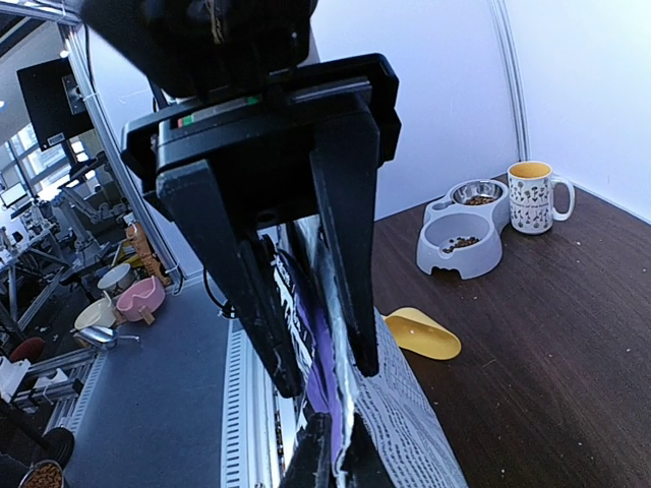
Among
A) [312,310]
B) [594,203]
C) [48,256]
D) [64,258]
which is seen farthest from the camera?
[64,258]

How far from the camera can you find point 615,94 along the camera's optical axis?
1.586 ft

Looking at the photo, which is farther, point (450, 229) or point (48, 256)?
point (48, 256)

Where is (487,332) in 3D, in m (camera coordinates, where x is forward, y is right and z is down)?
(0.437, 0.219, 0.127)

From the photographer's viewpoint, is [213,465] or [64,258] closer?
[213,465]

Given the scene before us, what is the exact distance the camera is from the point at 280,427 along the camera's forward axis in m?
0.41

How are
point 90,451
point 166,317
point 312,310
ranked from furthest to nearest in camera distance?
1. point 166,317
2. point 90,451
3. point 312,310

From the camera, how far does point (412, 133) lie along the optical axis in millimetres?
807

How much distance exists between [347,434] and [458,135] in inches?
34.84

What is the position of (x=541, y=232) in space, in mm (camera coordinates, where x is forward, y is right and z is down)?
(569, 398, -18)

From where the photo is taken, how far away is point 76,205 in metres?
1.11

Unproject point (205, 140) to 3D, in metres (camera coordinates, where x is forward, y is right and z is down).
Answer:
(0.098, -0.038, -0.031)

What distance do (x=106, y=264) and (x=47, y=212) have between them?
293.7 centimetres

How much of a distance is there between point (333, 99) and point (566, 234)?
2.063ft

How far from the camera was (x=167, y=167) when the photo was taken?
0.315ft

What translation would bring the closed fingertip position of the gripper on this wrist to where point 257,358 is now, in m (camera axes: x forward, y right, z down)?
(0.442, -0.120, 0.136)

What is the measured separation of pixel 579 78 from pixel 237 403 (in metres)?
0.92

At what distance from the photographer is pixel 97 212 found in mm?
1143

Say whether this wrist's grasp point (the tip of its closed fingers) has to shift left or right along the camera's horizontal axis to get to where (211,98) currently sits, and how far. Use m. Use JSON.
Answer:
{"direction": "left", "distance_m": 0.042}

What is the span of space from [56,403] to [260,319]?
2.634 ft

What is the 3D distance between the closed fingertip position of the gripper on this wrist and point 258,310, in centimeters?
4.2

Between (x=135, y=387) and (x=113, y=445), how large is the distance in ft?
0.43

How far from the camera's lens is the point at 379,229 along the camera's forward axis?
0.79 meters

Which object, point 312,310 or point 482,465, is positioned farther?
point 482,465

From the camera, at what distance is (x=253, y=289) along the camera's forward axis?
9.8 centimetres

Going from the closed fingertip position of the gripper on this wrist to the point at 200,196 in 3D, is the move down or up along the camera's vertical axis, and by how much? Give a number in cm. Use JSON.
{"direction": "up", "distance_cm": 6.7}

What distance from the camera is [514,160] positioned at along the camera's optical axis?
890mm
